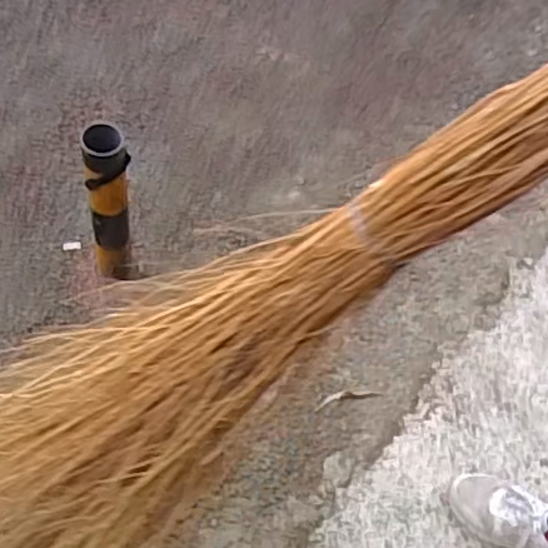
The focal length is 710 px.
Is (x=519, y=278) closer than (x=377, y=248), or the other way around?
(x=377, y=248)

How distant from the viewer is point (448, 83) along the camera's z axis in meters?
1.530

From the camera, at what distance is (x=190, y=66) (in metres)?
1.520

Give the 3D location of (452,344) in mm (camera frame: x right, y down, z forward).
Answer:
(310, 126, 1282)

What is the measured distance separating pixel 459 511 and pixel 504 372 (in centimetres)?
28.5

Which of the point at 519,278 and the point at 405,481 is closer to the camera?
the point at 405,481

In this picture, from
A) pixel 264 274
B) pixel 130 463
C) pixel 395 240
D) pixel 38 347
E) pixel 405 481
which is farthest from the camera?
pixel 405 481

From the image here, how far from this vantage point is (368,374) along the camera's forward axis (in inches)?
48.15

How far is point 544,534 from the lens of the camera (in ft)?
3.290

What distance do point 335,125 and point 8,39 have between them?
710mm

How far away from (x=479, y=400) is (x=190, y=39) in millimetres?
949

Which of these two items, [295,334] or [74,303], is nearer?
[295,334]

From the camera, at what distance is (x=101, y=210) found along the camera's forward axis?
41.17 inches

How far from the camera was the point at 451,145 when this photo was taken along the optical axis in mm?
493

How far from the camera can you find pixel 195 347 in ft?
1.987

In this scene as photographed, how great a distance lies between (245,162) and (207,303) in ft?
2.741

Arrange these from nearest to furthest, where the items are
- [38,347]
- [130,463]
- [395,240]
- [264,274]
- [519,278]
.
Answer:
[395,240]
[264,274]
[130,463]
[38,347]
[519,278]

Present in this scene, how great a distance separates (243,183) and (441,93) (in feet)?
1.510

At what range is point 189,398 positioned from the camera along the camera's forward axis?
0.611 meters

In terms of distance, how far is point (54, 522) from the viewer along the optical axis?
665 millimetres

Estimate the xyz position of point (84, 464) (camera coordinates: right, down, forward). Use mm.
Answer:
(-178, 179, 647)

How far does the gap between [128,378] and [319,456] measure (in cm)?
57.4

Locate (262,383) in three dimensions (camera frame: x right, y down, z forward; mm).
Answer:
(-11, 94, 610)
